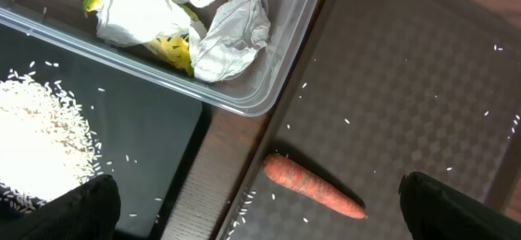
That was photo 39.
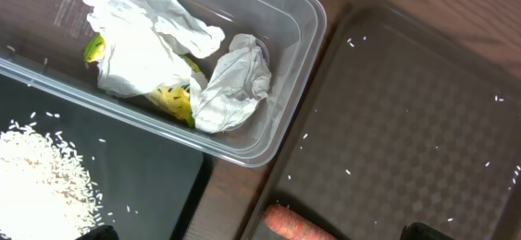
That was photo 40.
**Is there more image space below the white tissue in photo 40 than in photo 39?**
no

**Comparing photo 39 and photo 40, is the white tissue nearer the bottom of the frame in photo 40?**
yes

